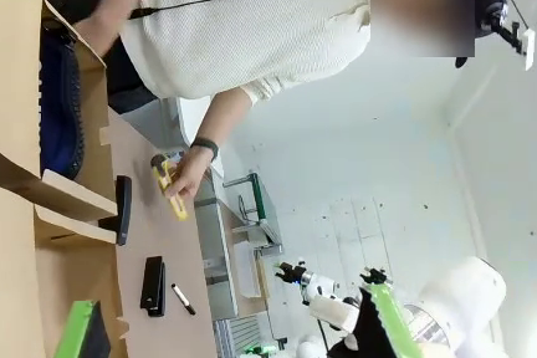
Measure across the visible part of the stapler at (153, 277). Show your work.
Actual size: about 12.1 cm
Edges: (151, 316), (155, 256)
Size in pixels = sqrt((155 - 151)^2 + (316 - 256)^2) = 60 px
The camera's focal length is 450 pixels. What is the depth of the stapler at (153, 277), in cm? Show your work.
Depth = focal length * actual size / size in pixels = 450 * 12.1 / 60 = 90.8 cm
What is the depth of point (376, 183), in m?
3.733
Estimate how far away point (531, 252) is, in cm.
256.4
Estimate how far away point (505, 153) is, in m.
2.845
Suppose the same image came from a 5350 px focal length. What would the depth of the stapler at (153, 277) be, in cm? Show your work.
Depth = focal length * actual size / size in pixels = 5350 * 12.1 / 60 = 1078.9 cm
